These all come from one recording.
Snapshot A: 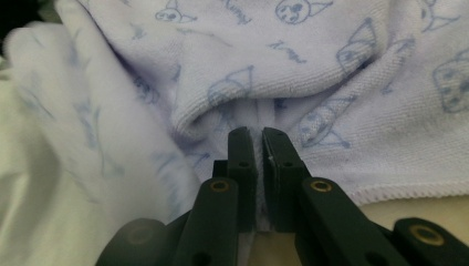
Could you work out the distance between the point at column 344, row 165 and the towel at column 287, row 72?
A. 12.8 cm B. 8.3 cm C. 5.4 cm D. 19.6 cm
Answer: C.
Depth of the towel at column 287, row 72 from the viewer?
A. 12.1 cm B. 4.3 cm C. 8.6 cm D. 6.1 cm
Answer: A.
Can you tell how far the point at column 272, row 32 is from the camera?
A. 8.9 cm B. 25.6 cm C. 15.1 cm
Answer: C.
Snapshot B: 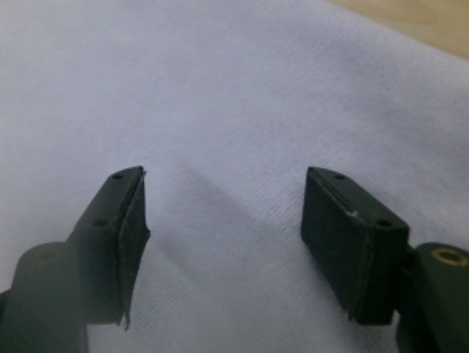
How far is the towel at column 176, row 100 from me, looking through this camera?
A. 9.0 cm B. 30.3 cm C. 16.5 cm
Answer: C.
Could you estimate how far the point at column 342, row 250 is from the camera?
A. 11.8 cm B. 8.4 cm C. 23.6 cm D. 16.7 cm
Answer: B.
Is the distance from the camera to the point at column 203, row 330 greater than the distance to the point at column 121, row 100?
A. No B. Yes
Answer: A.
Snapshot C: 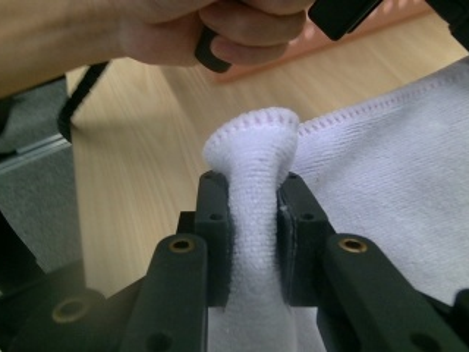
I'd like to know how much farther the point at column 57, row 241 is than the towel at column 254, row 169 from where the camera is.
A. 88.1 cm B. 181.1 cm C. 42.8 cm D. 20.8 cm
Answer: A.
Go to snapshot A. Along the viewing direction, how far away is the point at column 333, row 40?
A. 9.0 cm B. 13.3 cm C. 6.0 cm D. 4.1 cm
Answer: B.
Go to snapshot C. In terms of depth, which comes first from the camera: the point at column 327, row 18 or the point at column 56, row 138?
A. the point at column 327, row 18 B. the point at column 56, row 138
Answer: A.
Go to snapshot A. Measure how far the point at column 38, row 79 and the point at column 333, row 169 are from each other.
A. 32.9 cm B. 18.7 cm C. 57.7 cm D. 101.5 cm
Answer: B.
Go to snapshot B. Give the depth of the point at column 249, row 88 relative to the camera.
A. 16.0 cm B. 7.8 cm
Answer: A.
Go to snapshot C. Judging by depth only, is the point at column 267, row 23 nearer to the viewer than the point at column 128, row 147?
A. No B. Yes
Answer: B.
